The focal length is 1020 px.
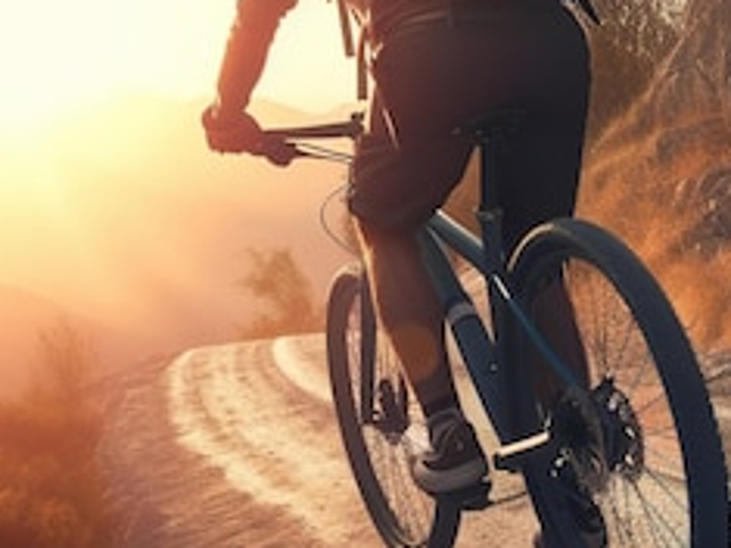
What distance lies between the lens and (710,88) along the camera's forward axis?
19508 mm

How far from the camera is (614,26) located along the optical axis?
87.8 ft

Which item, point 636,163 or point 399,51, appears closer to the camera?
point 399,51

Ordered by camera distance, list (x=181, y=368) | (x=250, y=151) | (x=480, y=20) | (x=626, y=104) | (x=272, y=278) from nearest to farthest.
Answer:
1. (x=480, y=20)
2. (x=250, y=151)
3. (x=181, y=368)
4. (x=626, y=104)
5. (x=272, y=278)

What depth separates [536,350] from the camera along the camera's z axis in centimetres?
346

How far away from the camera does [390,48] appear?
3.31 m

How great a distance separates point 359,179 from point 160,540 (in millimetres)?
3978

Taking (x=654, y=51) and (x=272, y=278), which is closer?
(x=654, y=51)

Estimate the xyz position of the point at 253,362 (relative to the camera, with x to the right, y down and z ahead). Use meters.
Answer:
(-1.87, 1.47, 18.09)

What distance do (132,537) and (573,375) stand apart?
16.3 ft

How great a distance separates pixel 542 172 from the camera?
3.53 metres

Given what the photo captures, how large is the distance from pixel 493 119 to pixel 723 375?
622cm

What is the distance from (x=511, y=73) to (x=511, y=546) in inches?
86.1

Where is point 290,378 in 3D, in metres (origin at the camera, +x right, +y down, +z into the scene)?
(-1.01, 1.43, 14.85)

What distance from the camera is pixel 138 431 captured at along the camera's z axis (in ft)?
42.6

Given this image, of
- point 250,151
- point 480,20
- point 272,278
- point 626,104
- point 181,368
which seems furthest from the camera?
point 272,278

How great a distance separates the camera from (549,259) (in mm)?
3330

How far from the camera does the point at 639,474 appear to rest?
121 inches

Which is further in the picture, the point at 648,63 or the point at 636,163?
the point at 648,63

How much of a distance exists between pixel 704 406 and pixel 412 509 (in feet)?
7.82

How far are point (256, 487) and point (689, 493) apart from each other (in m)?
5.40

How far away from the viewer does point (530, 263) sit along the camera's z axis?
3.40 metres

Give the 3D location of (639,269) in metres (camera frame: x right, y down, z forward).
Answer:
(0.82, -0.02, 2.99)
